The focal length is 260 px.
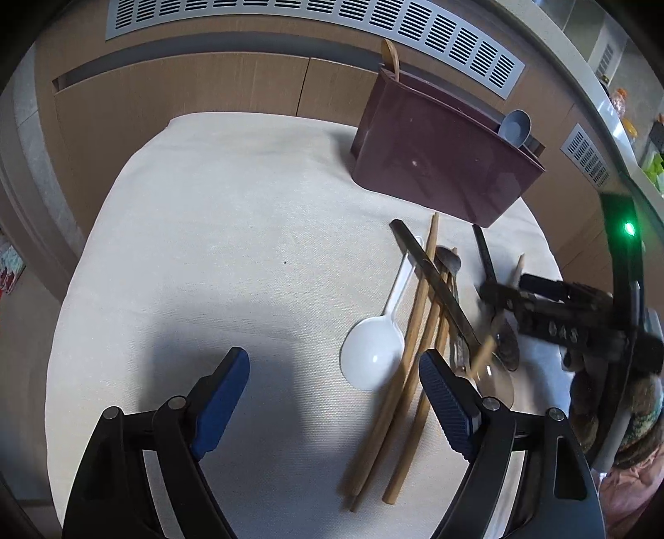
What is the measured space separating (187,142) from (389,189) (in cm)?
21.6

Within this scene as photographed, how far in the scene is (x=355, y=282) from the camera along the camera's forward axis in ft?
0.54

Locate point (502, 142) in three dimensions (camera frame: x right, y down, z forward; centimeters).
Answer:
(14.5, -11.9, 15.9)

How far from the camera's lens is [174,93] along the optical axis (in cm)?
22.5

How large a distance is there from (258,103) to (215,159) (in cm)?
14.2

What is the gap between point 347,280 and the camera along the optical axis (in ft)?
0.54

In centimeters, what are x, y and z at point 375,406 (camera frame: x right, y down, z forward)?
(2.3, 6.9, 12.5)

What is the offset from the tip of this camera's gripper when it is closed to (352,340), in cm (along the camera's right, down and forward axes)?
(1.1, -0.1, 1.0)

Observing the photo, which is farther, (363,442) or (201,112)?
(201,112)

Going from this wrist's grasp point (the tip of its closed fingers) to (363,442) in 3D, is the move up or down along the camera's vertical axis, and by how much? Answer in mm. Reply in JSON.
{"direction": "down", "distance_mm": 49}

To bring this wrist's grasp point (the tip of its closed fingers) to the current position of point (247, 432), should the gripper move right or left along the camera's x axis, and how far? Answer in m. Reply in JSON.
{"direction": "left", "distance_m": 0.041}

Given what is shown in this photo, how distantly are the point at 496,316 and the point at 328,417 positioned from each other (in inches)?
6.13

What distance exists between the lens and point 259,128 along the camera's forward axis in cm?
24.7

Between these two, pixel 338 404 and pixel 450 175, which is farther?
pixel 450 175

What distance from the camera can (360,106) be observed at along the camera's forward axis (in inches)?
11.36

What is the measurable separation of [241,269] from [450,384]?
5.03 inches

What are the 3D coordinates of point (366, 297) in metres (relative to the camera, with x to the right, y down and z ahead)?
(0.021, 0.011, 0.161)

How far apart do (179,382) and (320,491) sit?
0.293ft

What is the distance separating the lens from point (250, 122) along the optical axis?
254mm

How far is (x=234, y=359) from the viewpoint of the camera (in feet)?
0.31

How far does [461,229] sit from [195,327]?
249 millimetres

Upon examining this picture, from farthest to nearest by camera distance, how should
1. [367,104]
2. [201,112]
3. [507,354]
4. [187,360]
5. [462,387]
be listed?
1. [201,112]
2. [367,104]
3. [507,354]
4. [187,360]
5. [462,387]

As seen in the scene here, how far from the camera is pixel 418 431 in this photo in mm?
120

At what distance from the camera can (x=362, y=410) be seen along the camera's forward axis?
4.82 inches

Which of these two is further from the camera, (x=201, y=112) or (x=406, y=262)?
(x=201, y=112)

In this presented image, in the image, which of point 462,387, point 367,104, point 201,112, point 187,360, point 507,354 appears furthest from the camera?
point 201,112

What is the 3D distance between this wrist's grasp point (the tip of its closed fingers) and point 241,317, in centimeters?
5.2
